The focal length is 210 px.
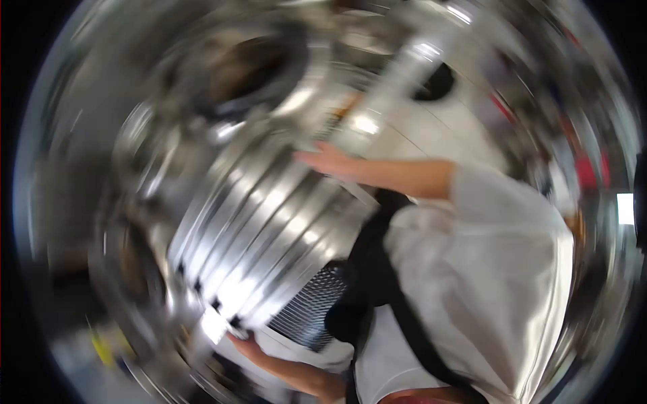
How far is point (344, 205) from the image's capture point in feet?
1.685

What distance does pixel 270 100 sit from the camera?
21.13 inches

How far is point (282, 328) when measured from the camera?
1.377 meters

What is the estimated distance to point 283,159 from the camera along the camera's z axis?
49.3 cm

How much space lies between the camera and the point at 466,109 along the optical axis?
3.967ft

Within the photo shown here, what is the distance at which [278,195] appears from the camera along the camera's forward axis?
49.3 cm

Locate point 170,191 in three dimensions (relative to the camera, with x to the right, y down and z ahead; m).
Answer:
(-0.603, -0.030, 0.601)

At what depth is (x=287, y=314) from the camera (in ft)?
4.469

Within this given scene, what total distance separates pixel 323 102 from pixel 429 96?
114.9 cm

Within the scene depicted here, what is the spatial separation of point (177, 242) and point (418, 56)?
1017 millimetres

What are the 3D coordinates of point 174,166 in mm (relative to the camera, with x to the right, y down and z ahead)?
(-548, -114, 564)

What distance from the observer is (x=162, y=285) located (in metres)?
0.531

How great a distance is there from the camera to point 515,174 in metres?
1.042

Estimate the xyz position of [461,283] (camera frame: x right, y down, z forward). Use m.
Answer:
(0.097, 0.063, 0.126)
